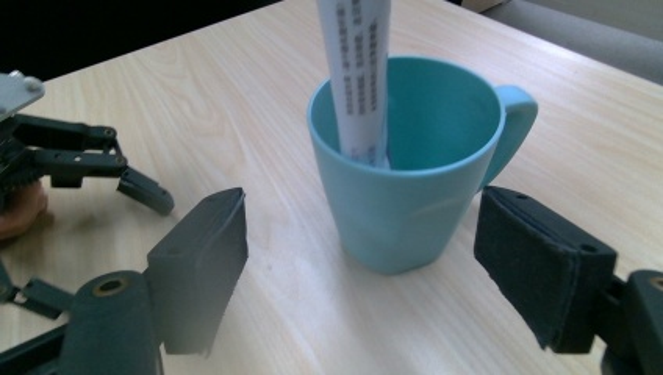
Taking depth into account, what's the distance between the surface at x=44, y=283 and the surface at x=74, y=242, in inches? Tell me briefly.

The surface at x=44, y=283 and the surface at x=74, y=242 are 2.9 in apart.

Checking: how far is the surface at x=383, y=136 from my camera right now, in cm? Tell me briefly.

The camera is separated from the surface at x=383, y=136 by 13.6 cm.

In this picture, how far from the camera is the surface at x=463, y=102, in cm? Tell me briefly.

In camera coordinates, the surface at x=463, y=102 has a depth of 17.7 cm.

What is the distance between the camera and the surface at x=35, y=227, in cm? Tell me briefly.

Seen from the camera, the surface at x=35, y=227 lies at a depth of 26.0 cm.

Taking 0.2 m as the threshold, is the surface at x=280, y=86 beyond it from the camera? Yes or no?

Yes.

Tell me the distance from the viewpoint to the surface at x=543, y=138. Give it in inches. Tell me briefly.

Looking through the camera, the surface at x=543, y=138 is about 10.7 in away.

